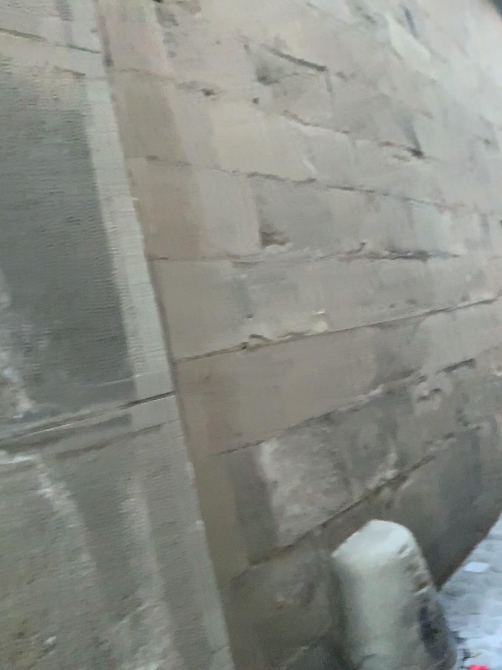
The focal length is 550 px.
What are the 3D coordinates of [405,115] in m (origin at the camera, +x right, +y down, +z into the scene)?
(0.84, -1.14, 2.97)

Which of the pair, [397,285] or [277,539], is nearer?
[277,539]

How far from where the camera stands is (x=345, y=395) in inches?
82.1

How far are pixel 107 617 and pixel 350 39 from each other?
8.61 feet

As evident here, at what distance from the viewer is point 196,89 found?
1827mm

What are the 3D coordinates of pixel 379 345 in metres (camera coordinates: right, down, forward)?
(0.54, 0.07, 2.32)

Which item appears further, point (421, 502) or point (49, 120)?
point (421, 502)

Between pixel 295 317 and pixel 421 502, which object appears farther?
pixel 421 502

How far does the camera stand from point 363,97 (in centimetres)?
265

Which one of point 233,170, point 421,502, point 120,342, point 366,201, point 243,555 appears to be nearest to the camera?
point 120,342

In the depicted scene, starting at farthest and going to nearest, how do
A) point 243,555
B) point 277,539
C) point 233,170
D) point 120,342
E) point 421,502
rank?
point 421,502 > point 233,170 > point 277,539 > point 243,555 > point 120,342

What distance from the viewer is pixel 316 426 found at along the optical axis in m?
1.93

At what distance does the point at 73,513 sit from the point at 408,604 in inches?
47.3

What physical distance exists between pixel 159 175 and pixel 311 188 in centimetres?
76

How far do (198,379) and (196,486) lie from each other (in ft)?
1.07

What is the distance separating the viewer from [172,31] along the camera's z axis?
5.92 feet

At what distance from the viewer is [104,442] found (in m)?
1.24

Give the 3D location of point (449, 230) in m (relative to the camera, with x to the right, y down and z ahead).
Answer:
(1.12, -0.54, 3.09)

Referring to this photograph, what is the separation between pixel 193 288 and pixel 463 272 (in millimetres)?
2056

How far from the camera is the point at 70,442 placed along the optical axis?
1.19 m

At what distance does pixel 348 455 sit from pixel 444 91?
2.74 meters

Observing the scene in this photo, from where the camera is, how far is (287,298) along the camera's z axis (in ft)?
6.39

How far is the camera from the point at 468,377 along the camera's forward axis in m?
2.90
